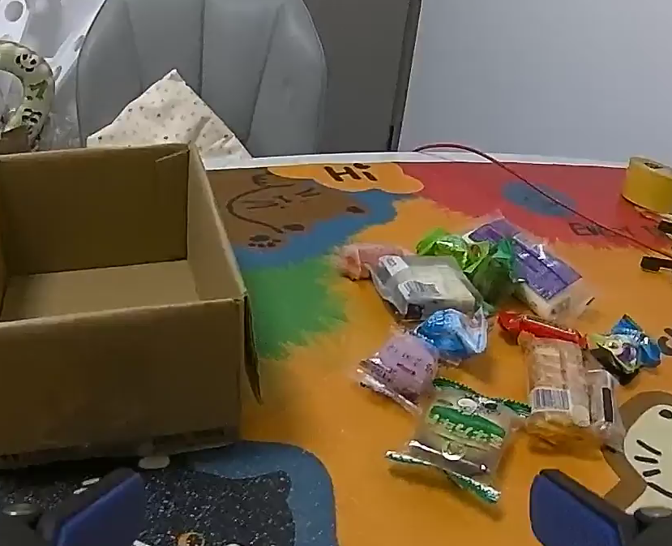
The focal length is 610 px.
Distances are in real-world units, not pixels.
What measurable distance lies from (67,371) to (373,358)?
0.602 feet

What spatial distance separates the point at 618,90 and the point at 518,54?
16.23 inches

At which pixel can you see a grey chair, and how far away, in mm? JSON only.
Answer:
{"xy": [200, 66], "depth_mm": 1128}

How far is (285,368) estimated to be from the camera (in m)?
0.385

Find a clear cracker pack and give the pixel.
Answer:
(561, 391)

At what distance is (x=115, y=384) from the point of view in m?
0.269

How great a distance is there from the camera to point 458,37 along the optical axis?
1.858m

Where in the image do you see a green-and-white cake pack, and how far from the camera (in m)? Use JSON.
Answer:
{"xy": [460, 436], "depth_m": 0.319}

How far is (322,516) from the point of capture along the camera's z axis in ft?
0.954

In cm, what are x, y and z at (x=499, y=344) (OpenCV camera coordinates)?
(12.1, 5.1, 43.3)

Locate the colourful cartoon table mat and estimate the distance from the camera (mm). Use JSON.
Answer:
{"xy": [314, 407], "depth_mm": 358}

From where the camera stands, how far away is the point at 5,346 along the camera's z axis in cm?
23.8

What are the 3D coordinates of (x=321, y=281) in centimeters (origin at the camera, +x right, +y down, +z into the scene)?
(-1.2, 0.7, 47.8)

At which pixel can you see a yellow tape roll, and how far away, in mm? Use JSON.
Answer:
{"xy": [654, 184], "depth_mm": 697}

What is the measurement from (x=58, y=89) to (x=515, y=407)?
1773 mm

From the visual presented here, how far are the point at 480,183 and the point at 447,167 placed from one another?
0.053m

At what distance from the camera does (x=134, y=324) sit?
0.838 ft

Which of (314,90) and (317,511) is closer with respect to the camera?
(317,511)

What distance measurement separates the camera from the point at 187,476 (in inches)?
11.90

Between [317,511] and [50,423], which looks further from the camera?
[317,511]

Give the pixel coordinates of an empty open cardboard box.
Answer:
(87,310)

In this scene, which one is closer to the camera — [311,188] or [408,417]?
[408,417]

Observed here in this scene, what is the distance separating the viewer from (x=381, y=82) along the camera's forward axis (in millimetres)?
2198
